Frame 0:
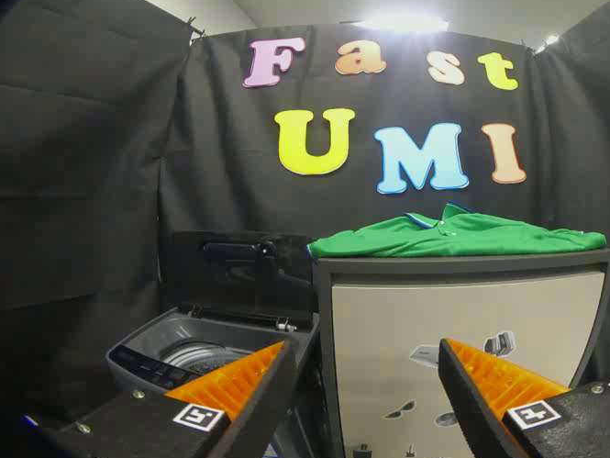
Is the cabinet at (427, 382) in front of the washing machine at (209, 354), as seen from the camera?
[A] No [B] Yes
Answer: B
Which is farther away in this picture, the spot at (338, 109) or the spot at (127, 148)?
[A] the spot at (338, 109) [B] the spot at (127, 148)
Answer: A
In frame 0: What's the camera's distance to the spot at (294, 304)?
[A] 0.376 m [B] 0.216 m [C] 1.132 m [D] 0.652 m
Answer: D
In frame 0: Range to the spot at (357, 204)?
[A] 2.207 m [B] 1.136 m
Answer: B
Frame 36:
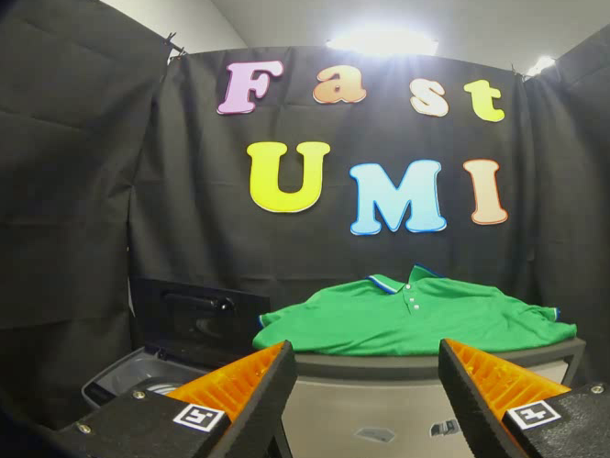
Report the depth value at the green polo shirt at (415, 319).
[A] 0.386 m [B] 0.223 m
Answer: A
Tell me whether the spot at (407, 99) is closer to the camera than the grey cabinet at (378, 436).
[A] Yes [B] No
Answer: B
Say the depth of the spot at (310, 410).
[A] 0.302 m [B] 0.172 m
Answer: A
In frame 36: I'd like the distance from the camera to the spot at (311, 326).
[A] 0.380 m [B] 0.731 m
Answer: A
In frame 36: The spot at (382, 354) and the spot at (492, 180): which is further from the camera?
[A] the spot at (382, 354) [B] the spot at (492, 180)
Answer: B
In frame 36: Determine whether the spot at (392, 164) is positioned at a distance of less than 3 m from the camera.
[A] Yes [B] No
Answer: A
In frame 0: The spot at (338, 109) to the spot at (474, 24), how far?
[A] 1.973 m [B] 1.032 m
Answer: A
